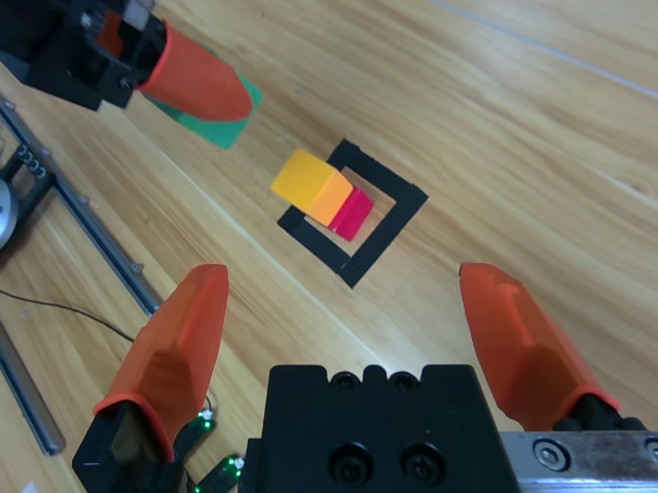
Q1. Please estimate how far the small matte red cube at (348, 221) lies from the small matte yellow cube at (306, 182). Report lengths in cm. Reply in plain English.
A1. The distance separating the small matte red cube at (348, 221) and the small matte yellow cube at (306, 182) is roughly 5.6 cm.

Q2. Exceeds 3 cm in width: the small matte yellow cube at (306, 182)? Return a boolean.
A2. True

Q3. Where along the depth axis is the small matte red cube at (348, 221), counting from the camera? Report lengths in cm. Reply in plain English.
A3. Relative to the camera, the small matte red cube at (348, 221) sits at a depth of 33.3 cm.

